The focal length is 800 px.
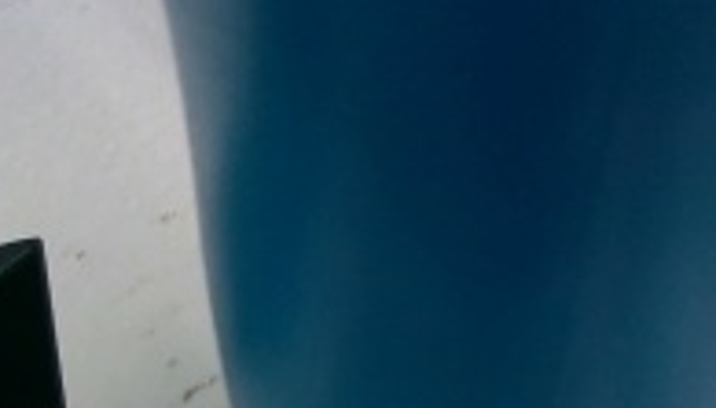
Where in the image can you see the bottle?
(497, 218)

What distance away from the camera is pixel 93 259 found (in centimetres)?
19.3

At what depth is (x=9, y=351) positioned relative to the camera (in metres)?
0.085

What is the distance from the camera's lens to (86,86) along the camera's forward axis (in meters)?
0.247

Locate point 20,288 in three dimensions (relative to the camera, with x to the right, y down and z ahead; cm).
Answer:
(-3.7, 0.9, 8.8)

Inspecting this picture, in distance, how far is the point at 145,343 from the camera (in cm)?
17.3

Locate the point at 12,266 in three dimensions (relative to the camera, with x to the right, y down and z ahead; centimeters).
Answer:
(-3.7, 0.7, 8.7)

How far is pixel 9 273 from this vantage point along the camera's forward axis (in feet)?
0.281

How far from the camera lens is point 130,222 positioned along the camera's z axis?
201mm

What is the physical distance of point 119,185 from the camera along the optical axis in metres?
0.212

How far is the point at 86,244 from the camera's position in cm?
19.6
